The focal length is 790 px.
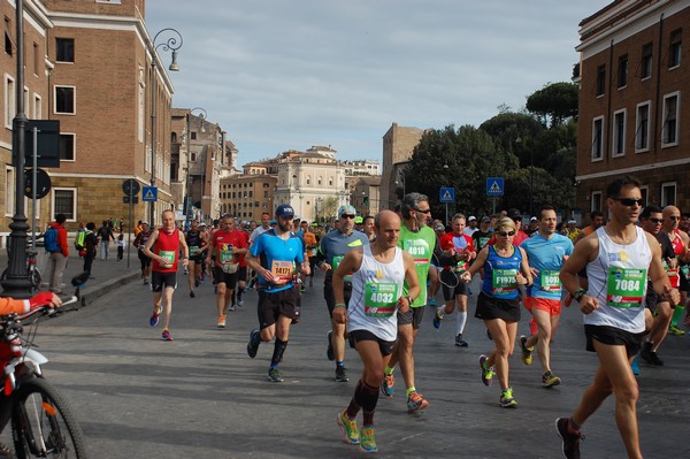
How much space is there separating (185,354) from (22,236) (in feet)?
18.3

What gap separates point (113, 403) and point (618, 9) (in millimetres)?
34760

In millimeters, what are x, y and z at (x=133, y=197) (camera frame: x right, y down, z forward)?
(-6938, -1059, 25984)

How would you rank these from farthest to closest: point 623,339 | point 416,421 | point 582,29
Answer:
1. point 582,29
2. point 416,421
3. point 623,339

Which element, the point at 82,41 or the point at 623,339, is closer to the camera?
the point at 623,339

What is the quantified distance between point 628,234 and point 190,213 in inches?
2318

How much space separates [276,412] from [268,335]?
5.96 ft

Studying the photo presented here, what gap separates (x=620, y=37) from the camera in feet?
119

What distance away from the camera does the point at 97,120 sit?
49.6 metres

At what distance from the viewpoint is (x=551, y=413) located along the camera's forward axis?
6.66 meters

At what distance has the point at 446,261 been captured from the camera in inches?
361

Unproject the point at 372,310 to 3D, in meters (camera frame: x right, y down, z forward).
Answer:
(0.19, 0.58, 5.65)

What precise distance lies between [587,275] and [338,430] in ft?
7.24

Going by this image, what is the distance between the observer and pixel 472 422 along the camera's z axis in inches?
248

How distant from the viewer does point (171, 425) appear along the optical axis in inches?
243

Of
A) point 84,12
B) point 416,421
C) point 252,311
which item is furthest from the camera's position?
point 84,12

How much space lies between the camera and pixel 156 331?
1175 cm

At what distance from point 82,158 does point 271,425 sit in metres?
46.0

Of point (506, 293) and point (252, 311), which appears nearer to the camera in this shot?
point (506, 293)

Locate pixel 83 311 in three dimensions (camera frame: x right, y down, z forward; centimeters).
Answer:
(-489, 152, 1476)

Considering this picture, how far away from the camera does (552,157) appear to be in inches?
2790

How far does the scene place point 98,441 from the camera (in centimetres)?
564

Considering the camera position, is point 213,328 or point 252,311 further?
point 252,311
